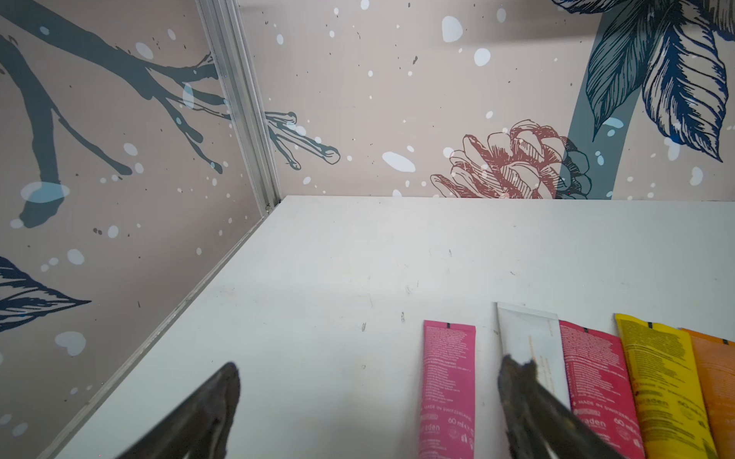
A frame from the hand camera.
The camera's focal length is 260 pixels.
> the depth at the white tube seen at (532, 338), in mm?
Roughly 223 mm from the viewpoint.
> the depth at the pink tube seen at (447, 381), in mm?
Roughly 196 mm from the viewpoint.
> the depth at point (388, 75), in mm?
Roughly 426 mm from the viewpoint.
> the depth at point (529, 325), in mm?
Roughly 236 mm from the viewpoint.
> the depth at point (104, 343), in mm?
Roughly 280 mm from the viewpoint.
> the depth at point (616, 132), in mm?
Roughly 418 mm from the viewpoint.
